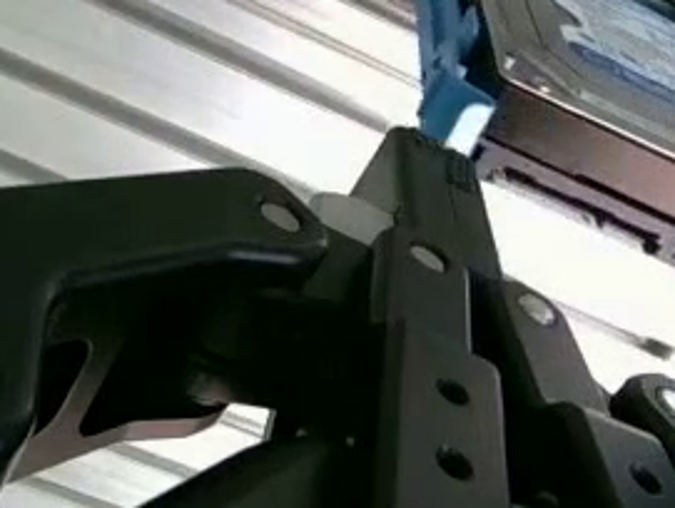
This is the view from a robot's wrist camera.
Tell me which of the spot at (155, 133) and the disk at pixel (633, 36) sits nearer to the lens.
the disk at pixel (633, 36)
What's the additional depth of the spot at (322, 1) compared with the spot at (559, 65)?
13.6 centimetres
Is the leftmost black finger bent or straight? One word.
Bent
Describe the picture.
A black robotic hand reaches toward a hard drive with a blue part beside it, above a pale, grooved metallic surface.
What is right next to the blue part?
A hard drive
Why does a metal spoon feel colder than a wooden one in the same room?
Metal conducts heat away faster
